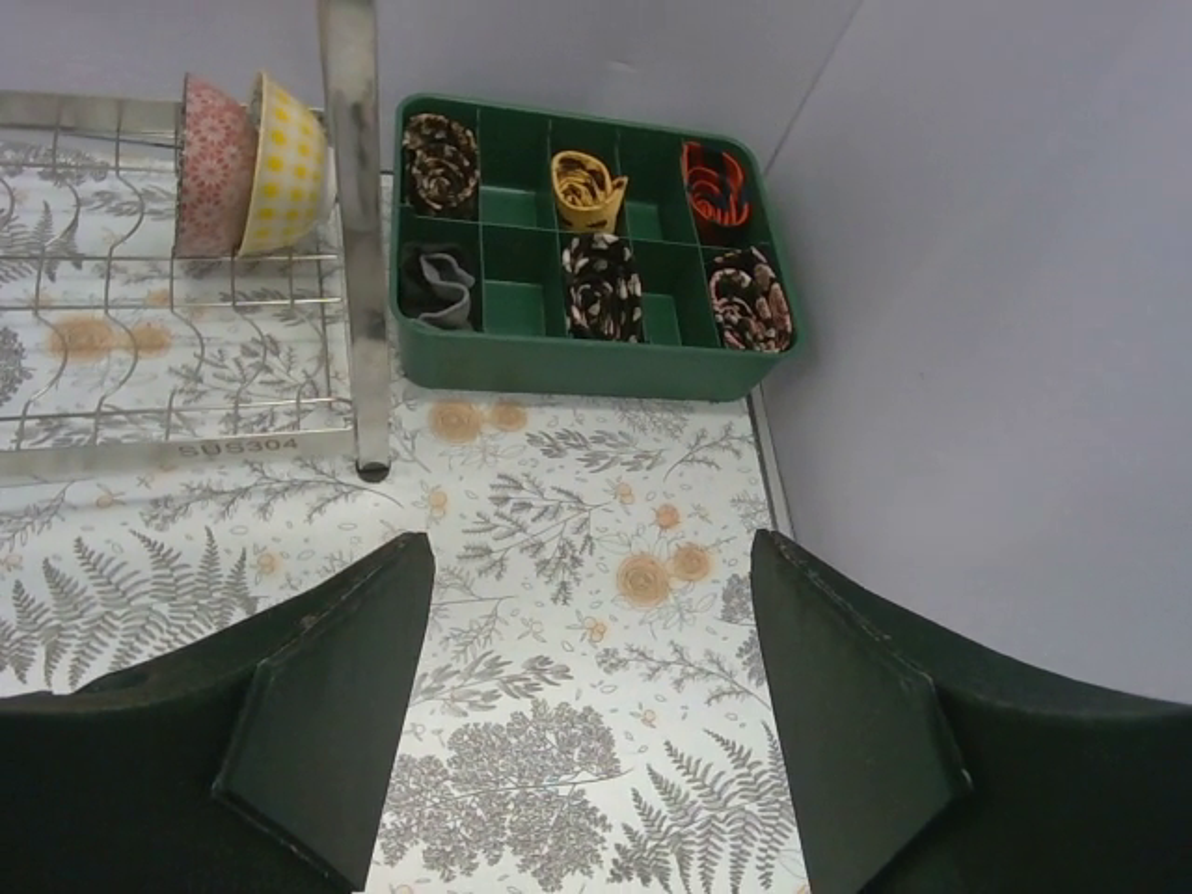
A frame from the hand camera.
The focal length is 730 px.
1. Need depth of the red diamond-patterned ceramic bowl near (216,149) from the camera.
0.446 meters.
